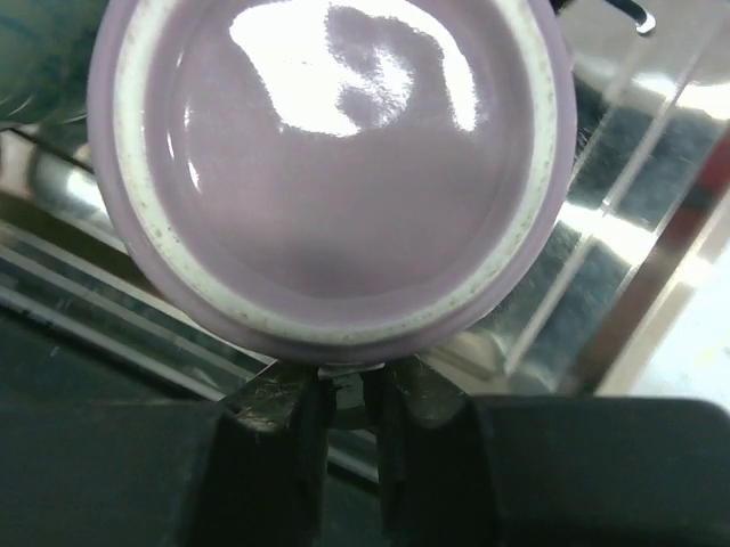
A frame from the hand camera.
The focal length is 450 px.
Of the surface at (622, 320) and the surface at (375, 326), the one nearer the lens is the surface at (375, 326).
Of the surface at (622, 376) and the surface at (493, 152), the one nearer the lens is the surface at (493, 152).
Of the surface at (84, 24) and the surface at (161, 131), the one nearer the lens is the surface at (161, 131).
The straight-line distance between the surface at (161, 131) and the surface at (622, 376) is nineteen centimetres.
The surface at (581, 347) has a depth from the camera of nineteen centimetres.
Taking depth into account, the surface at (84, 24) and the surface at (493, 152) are eleven centimetres apart.
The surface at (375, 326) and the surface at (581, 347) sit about fourteen centimetres from each other.
